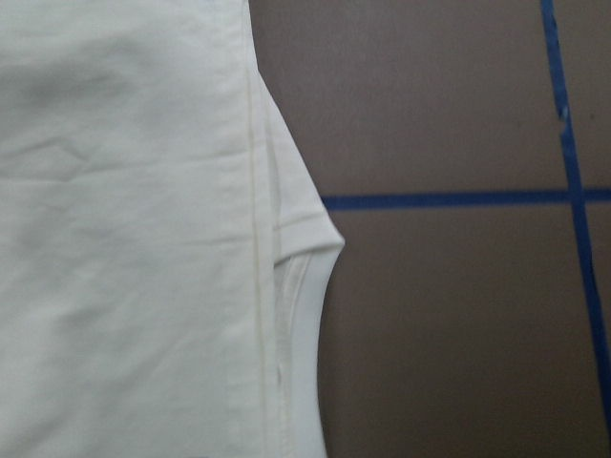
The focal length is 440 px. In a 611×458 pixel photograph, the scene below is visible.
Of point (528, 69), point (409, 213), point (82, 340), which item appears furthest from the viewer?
point (528, 69)

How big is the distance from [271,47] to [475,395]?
0.821 ft

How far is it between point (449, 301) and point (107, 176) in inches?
8.54

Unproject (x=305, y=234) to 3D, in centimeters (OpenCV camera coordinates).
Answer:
(0.0, 0.4, 26.0)

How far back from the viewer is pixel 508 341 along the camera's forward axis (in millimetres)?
270

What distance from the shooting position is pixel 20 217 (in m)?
0.248

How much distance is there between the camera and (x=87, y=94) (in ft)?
0.869

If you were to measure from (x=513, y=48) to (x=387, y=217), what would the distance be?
0.507 feet

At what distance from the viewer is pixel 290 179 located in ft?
0.869

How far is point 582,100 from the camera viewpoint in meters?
0.305

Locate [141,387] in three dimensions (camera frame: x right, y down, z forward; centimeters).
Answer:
(-9.0, 8.7, 24.0)

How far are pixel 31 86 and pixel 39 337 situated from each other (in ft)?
0.482

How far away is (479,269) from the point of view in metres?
0.276

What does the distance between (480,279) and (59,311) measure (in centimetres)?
24.6

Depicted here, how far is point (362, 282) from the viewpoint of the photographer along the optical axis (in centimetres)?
26.6

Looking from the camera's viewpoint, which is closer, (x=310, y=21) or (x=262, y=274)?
(x=262, y=274)

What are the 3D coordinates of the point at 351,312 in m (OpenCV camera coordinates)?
(0.027, 0.050, 0.262)

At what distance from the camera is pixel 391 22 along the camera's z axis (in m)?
0.300

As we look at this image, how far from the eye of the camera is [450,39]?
0.993ft

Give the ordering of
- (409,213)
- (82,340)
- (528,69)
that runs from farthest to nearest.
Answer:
(528,69), (409,213), (82,340)

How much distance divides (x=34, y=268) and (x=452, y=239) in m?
0.245

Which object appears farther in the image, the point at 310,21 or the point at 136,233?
the point at 310,21

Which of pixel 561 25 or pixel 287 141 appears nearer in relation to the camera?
pixel 287 141
